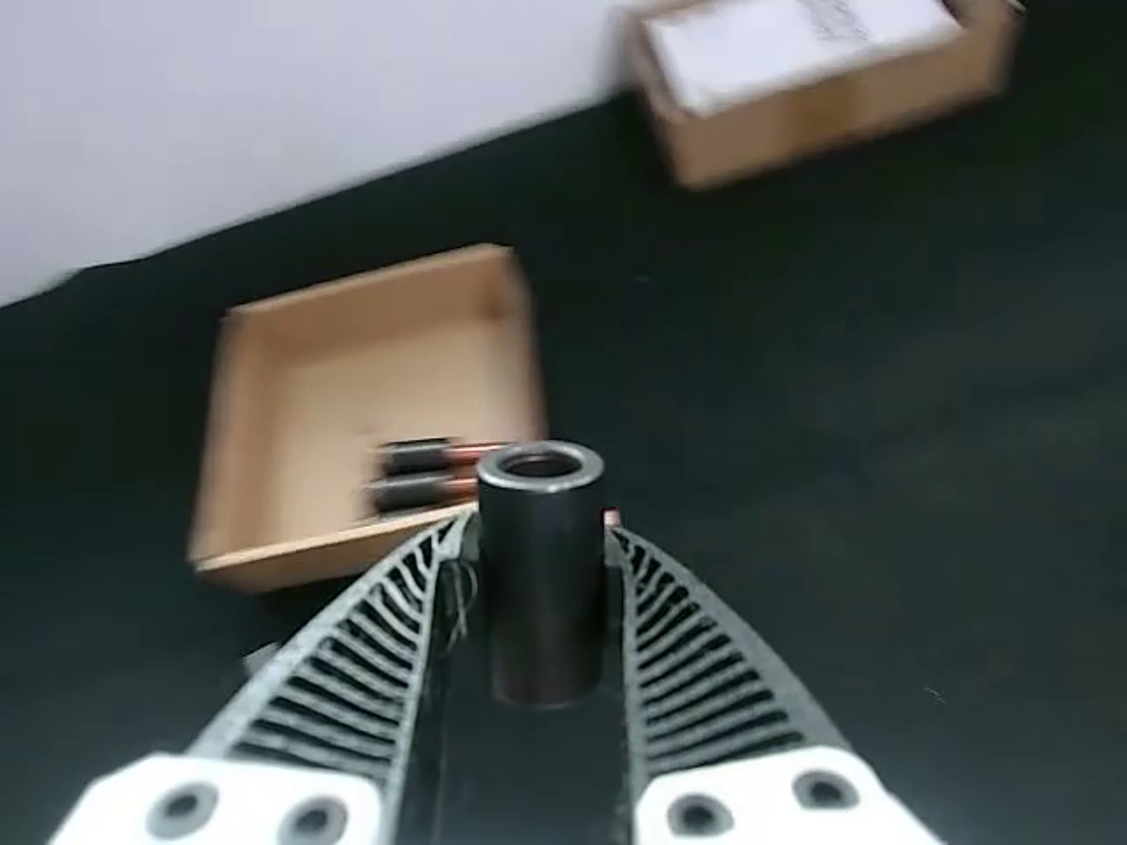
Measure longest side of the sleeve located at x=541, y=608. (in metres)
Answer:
0.042m.
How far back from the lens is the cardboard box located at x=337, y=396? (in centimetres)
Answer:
The cardboard box located at x=337, y=396 sits about 46.6cm away.
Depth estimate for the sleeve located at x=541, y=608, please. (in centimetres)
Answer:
The camera is 12.1cm from the sleeve located at x=541, y=608.
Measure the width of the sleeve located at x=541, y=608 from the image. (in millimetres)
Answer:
I'd put it at 20mm.
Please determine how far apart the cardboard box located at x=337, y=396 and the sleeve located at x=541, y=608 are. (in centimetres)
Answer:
Around 36.9cm.
